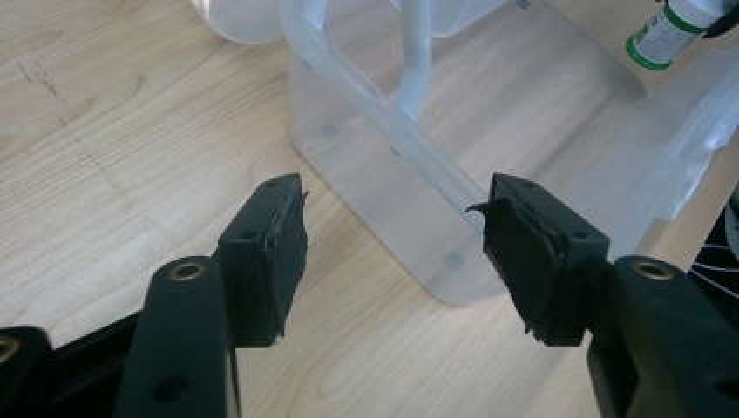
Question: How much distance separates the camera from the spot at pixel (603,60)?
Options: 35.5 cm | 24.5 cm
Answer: 35.5 cm

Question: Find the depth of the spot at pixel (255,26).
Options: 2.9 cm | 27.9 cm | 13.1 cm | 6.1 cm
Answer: 27.9 cm

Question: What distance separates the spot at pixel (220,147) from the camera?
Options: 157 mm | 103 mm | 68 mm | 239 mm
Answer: 239 mm

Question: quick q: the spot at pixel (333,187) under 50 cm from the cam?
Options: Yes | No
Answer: Yes

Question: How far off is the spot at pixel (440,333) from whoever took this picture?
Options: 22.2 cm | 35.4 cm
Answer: 22.2 cm

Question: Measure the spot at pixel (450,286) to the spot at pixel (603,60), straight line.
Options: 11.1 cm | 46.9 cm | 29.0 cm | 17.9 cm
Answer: 29.0 cm

